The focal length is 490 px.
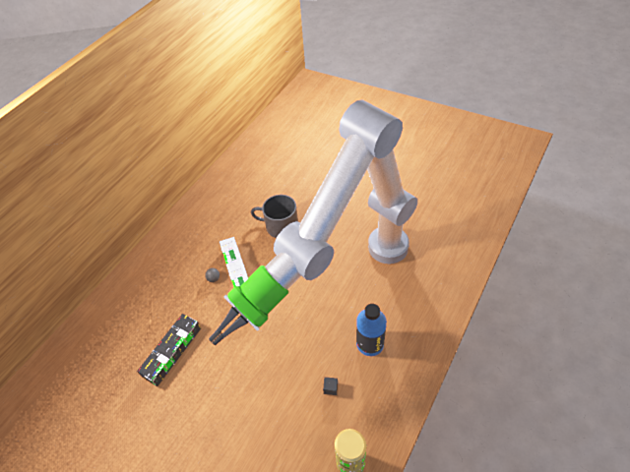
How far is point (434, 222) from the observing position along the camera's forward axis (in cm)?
127.5

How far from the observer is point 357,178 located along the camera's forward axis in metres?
0.84

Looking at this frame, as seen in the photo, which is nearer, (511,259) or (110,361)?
(110,361)

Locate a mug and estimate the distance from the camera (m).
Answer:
[277, 210], 1.310 m

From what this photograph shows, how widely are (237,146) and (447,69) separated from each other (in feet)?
5.54

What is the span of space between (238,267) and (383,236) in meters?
0.35

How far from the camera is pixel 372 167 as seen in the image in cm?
92.1

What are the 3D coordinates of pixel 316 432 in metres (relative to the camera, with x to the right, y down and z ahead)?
(0.002, 0.389, 0.970)

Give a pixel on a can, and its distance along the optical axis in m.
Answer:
[350,451], 0.819 m

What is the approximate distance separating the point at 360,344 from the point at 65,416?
2.127ft

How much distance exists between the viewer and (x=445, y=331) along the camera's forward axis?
108.9 cm

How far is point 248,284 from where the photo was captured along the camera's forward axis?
0.85 meters

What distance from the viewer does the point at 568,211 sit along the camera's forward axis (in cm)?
208.3

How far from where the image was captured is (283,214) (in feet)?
4.32

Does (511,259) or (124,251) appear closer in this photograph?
(124,251)

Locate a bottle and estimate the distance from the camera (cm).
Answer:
(370,330), 97.7 cm

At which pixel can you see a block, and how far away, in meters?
(330, 385), 0.998 meters

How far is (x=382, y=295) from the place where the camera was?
1.15 meters

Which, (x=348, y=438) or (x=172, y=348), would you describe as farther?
(x=172, y=348)

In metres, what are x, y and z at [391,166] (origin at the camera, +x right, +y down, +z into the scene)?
(0.142, -0.130, 0.929)

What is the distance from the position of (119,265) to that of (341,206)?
698mm
